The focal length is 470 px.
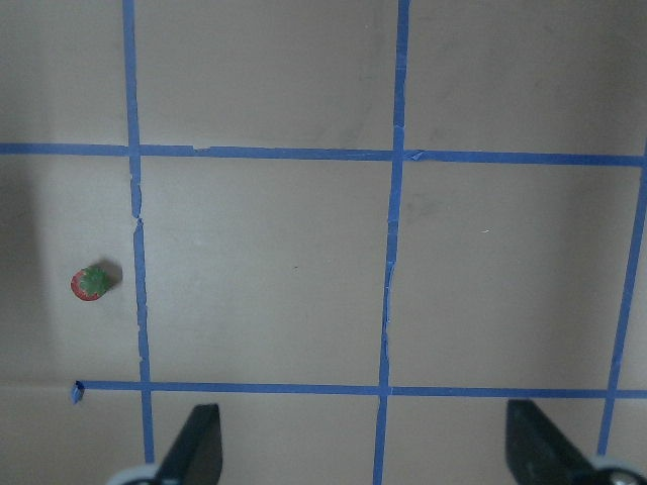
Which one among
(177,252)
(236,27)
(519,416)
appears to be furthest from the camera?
(177,252)

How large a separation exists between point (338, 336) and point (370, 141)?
194 millimetres

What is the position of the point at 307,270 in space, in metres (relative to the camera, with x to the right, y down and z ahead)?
(-0.017, 0.025, 0.459)

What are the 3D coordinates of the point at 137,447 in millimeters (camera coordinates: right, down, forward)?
(-196, 213, 493)

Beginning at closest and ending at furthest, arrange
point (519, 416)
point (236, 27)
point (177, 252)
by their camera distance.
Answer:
1. point (519, 416)
2. point (236, 27)
3. point (177, 252)

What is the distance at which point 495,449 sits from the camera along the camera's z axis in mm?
498

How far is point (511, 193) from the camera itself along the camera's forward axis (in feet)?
1.462

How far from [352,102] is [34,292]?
0.358 metres

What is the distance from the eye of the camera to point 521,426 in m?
0.134

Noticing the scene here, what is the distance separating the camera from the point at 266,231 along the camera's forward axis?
45.1 cm

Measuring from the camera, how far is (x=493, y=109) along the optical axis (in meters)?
0.431

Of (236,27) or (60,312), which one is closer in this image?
(236,27)

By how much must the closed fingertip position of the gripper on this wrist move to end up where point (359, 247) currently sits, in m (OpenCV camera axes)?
(0.021, -0.055, 0.294)

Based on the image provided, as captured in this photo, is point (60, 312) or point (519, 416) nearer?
point (519, 416)

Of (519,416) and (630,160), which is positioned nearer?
(519,416)

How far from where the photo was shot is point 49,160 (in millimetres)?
436

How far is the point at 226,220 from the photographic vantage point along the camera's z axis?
448 mm

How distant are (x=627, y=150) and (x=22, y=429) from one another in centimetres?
66.4

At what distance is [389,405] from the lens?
0.487m

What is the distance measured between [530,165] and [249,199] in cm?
26.6

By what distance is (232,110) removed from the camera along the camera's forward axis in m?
0.429

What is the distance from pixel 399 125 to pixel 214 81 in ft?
0.567

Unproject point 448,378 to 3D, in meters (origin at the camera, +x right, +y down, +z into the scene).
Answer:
(0.126, 0.138, 0.481)

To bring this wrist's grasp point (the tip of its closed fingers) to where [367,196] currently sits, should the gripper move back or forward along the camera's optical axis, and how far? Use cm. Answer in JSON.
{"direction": "forward", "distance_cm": 28.5}

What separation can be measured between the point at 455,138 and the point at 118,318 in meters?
0.369

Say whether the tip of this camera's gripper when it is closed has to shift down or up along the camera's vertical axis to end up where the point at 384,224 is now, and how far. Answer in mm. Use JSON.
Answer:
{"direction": "up", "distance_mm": 76}

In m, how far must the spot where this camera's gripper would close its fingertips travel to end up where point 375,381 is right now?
0.334
